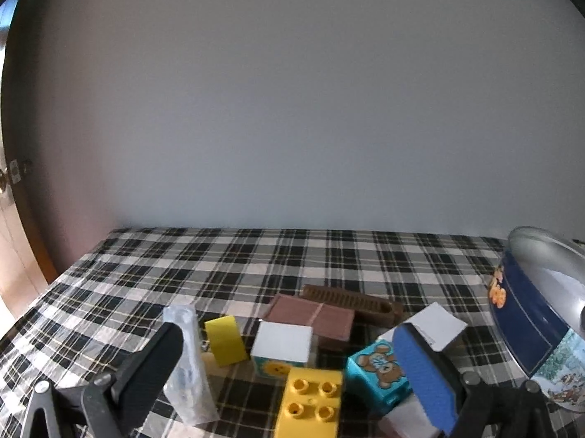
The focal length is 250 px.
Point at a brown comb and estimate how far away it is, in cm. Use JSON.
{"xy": [352, 303], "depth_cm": 22.7}
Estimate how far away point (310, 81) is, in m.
0.286
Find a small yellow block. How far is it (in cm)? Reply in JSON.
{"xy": [224, 339], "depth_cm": 17.9}
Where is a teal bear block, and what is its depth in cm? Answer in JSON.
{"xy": [377, 371], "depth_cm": 14.1}
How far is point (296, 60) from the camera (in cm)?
27.2
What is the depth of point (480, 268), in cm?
27.8
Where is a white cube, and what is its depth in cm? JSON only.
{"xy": [282, 344], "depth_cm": 16.6}
